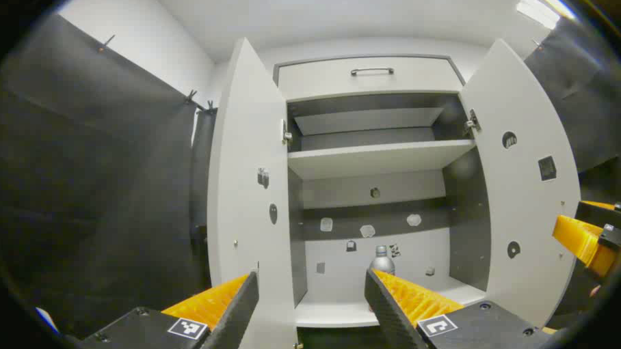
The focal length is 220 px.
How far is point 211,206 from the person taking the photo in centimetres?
19.5

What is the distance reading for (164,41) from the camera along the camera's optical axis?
124.4 centimetres

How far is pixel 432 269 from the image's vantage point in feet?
1.88

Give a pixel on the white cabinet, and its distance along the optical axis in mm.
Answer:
(376, 201), 668 mm

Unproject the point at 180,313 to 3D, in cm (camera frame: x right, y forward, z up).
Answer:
(-6.7, 7.4, -7.9)

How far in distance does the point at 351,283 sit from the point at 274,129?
1.869 feet

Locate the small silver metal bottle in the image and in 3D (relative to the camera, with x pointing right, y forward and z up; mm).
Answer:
[382,260], at (159, 429, -216)

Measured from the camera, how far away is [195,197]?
0.97m

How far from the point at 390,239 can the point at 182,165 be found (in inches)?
38.08

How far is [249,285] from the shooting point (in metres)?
0.12

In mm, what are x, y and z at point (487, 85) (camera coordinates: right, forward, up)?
(395, 326, 230)

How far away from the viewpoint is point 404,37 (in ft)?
5.39

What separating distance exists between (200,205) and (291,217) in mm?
662

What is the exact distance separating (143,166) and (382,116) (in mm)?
935

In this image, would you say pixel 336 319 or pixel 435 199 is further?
pixel 435 199

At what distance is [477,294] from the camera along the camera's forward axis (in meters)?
0.35

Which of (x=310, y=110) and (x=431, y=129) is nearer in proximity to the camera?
(x=310, y=110)

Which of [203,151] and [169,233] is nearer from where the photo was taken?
[169,233]

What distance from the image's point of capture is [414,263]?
59.2cm
